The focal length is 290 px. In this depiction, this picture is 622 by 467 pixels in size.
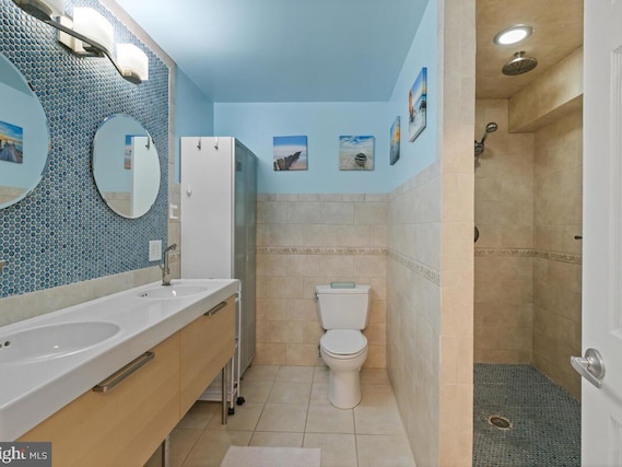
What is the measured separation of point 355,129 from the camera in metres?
2.67

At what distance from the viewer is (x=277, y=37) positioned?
1.81m

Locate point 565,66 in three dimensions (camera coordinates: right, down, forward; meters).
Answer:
(1.69, -1.11, 1.85)

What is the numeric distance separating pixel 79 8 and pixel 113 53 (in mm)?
270

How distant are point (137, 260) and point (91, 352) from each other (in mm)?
1023

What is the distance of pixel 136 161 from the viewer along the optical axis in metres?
1.74

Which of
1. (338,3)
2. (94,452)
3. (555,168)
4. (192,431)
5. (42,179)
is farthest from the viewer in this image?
(555,168)

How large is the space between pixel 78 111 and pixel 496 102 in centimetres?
295

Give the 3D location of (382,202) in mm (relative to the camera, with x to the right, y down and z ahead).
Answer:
(659, -281, 2656)

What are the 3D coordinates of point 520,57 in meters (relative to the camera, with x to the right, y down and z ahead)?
(1.36, -1.14, 1.83)

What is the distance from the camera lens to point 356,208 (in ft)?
8.78

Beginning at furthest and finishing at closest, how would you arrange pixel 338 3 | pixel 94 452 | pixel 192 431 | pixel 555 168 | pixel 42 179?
pixel 555 168, pixel 192 431, pixel 338 3, pixel 42 179, pixel 94 452

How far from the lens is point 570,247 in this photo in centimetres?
208

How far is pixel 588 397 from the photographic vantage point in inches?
25.0

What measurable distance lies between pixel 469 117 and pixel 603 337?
3.07 ft

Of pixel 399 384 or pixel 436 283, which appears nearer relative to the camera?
pixel 436 283

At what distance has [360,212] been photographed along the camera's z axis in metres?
2.67

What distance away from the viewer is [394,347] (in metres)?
2.26

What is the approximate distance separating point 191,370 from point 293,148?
198cm

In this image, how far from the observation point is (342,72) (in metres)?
2.17

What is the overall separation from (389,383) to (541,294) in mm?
1480

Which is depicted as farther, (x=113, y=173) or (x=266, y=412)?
(x=266, y=412)

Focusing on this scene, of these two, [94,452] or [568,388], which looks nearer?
[94,452]
